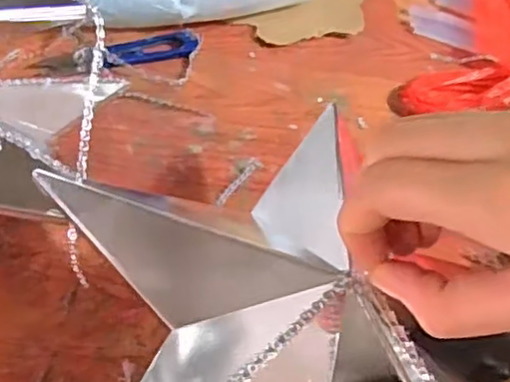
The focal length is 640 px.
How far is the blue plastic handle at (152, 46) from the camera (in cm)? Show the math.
Opposite edges: (104, 54), (200, 42)
Physical size ≈ 6.9 cm
Apparent size = √((200 - 104)² + (54 - 42)²) = 97 px
Depth = focal length · physical size / apparent size = 640 · 6.9 / 97 = 45.5 cm
